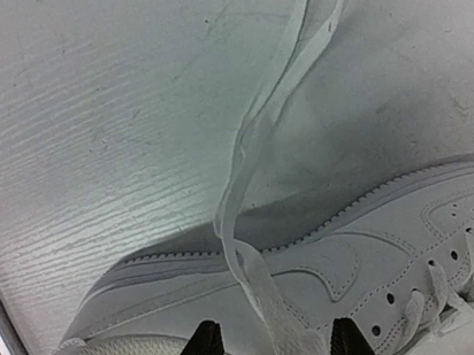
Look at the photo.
**What forward advance puts the fingertips level with the shoe located at column 415, row 257?
(a) 2.5 centimeters
(b) 5.3 centimeters**
b

**If the gripper were to line up with the shoe located at column 415, row 257, would it shift left or right?
(a) right
(b) left**
a

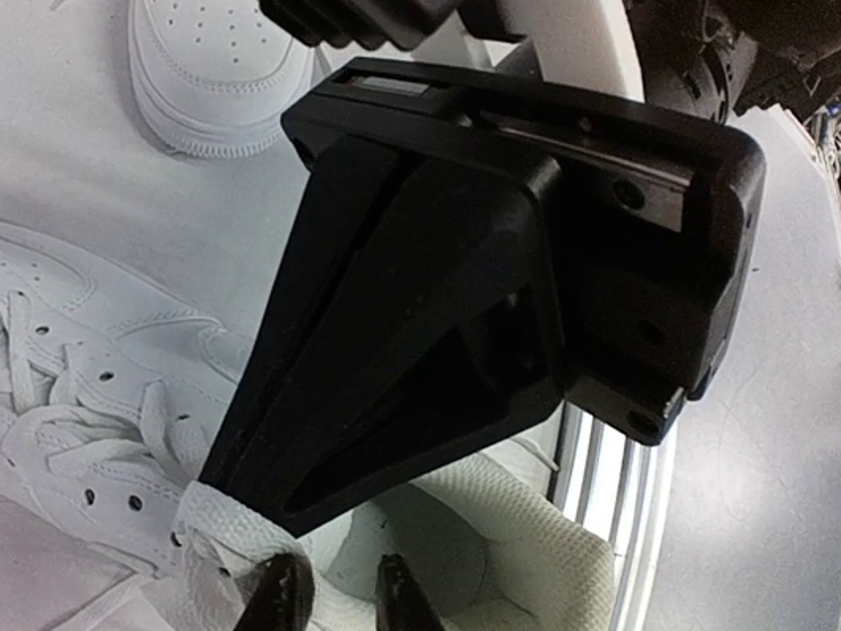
**What forward advance puts the fingertips level with the shoe located at column 219, row 73?
(a) 31.8 centimeters
(b) 129.3 centimeters
(c) 15.8 centimeters
(d) 64.1 centimeters**
c

**If the gripper were to line up with the shoe located at column 219, row 73, would it shift left or right?
(a) right
(b) left**
b

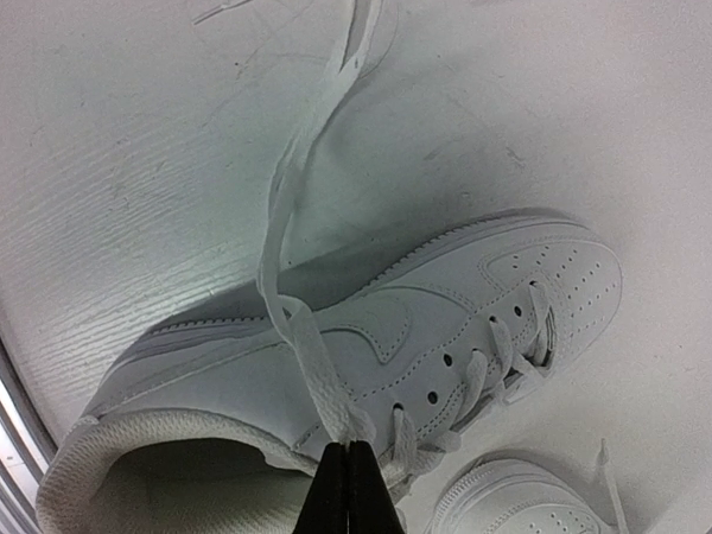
**What forward advance puts the fingertips level with the shoe located at column 507, row 495?
(a) 5.3 centimeters
(b) 2.7 centimeters
(c) 10.4 centimeters**
a

**If the gripper were to line up with the shoe located at column 507, row 495, would it shift left or right?
(a) right
(b) left**
a

